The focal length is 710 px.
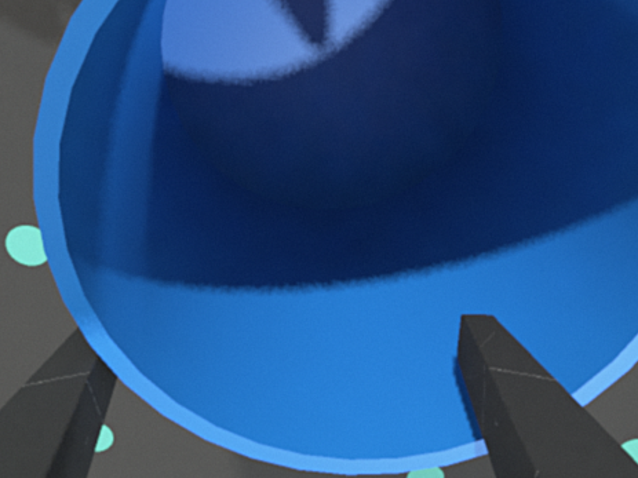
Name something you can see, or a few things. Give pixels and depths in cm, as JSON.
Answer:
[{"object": "mug", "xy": [381, 160], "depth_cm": 18.6}]

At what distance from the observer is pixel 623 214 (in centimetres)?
11.3

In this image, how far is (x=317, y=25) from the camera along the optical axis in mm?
169

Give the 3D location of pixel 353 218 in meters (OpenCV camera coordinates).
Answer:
(0.009, -0.005, 0.186)

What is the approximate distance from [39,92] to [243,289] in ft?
0.262

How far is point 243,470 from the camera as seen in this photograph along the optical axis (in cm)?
23.8

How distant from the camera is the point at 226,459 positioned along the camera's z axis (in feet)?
0.771

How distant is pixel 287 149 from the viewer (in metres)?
0.183

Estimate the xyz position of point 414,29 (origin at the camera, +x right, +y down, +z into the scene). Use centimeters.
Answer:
(2.3, -5.0, 17.1)

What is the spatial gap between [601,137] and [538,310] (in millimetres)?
31

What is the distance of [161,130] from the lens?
0.158 meters

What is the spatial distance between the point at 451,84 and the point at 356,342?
75 mm

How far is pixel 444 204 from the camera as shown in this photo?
17.2 cm

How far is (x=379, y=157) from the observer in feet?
0.609
